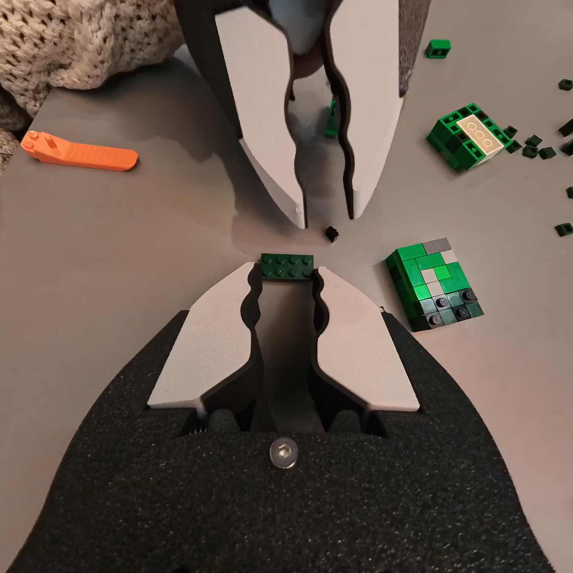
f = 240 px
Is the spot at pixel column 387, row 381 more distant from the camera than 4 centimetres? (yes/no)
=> Yes.
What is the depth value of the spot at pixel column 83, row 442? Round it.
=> ~5 centimetres.
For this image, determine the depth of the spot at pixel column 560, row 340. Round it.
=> ~14 centimetres.
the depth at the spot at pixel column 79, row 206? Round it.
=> ~16 centimetres.
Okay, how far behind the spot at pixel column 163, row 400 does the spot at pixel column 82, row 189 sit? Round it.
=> ~10 centimetres.
